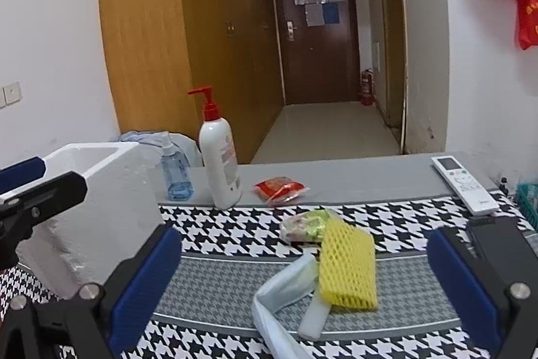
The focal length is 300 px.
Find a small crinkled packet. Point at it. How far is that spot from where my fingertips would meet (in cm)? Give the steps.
Where the fingertips would meet: at (305, 223), depth ≈ 12.9 cm
Small crinkled packet: at (303, 227), depth ≈ 37.4 cm
Ahead = object depth - fingertip depth = 37.4 - 12.9 = 24.5 cm
Right of the fingertips ≈ -0.1 cm
Down from the fingertips ≈ 7.4 cm
Straight-line distance = sqrt(ahead^2 + right^2 + down^2) = sqrt(24.5^2 + (-0.1)^2 + 7.4^2) = 25.6 cm
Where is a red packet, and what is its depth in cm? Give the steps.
Position in the image: (280, 189)
Edges: (258, 195), (303, 184)
Apparent size = sqrt((303 - 258)^2 + (195 - 184)^2) = 46 px
Real size ≈ 7.8 cm
Distance from the camera = focal length * real size / apparent size = 300 * 7.8 / 46 = 50.9 cm
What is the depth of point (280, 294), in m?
0.272
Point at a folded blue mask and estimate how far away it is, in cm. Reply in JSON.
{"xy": [279, 302], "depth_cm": 27.4}
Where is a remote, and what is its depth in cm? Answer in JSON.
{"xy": [464, 183], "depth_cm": 43.9}
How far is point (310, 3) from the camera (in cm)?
357.9
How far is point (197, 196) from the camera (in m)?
0.525
